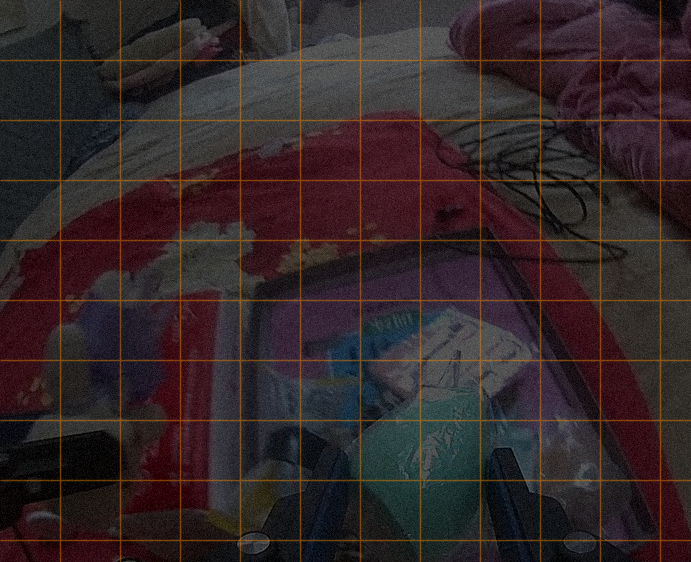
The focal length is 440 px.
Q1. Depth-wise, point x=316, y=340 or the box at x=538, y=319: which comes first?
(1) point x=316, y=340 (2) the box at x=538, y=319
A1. 2

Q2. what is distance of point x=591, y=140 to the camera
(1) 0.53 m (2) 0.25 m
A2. 1

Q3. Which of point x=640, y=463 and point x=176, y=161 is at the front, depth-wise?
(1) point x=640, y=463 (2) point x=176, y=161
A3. 1

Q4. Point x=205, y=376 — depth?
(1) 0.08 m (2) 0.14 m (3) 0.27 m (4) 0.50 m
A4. 3

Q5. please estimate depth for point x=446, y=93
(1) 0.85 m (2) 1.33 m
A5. 1

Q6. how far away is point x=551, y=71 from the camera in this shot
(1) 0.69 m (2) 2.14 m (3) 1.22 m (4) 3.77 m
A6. 1

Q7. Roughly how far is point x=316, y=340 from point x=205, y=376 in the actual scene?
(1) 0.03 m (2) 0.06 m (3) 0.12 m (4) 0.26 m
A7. 3

